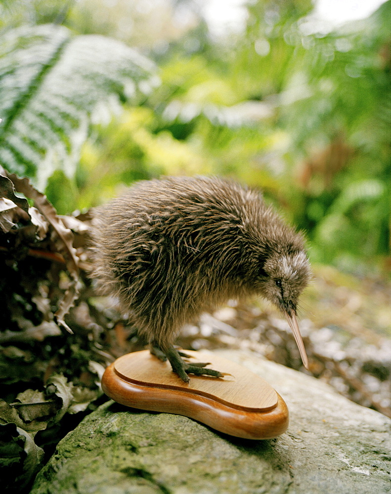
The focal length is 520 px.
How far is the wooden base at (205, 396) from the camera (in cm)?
43.3
